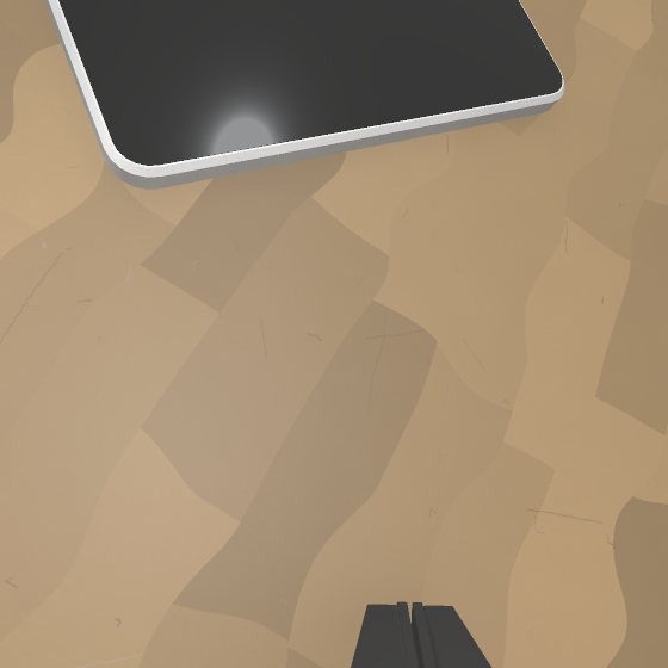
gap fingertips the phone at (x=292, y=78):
133 mm.
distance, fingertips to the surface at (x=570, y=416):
70 mm.
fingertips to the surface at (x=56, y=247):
76 mm left, 74 mm up, 23 mm forward.
